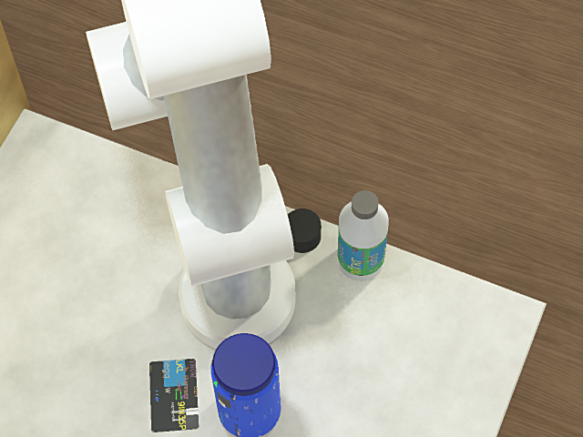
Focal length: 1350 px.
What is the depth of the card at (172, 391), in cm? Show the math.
Real span ≈ 8.3 cm
Endpoints: (171, 360), (175, 429)
Span in the image = √((175 - 171)² + (429 - 360)²) = 69 px
Distance = focal length · real span / span in the image = 1350 · 8.3 / 69 = 162.4 cm
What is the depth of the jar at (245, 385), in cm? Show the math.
Real span ≈ 6.9 cm
Endpoints: (213, 387), (279, 383)
Span in the image = √((279 - 213)² + (387 - 383)²) = 66 px
Distance = focal length · real span / span in the image = 1350 · 6.9 / 66 = 141.1 cm
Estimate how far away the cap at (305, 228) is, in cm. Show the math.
Real span ≈ 5.2 cm
Endpoints: (302, 209), (310, 251)
Span in the image = √((310 - 302)² + (251 - 209)²) = 43 px
Distance = focal length · real span / span in the image = 1350 · 5.2 / 43 = 163.3 cm
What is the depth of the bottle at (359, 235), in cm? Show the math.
Real span ≈ 5.5 cm
Endpoints: (338, 234), (386, 237)
Span in the image = √((386 - 338)² + (237 - 234)²) = 48 px
Distance = focal length · real span / span in the image = 1350 · 5.5 / 48 = 154.7 cm
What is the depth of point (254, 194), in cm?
136.8
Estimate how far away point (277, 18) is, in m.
2.599
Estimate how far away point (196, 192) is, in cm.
134.6
